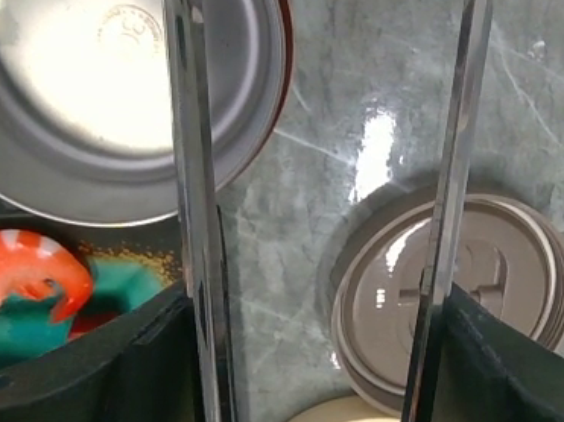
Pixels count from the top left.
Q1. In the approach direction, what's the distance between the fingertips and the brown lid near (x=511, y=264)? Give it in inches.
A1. 3

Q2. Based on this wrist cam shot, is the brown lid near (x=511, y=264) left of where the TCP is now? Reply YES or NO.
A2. NO

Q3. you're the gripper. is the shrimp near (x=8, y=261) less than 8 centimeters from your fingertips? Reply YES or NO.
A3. NO

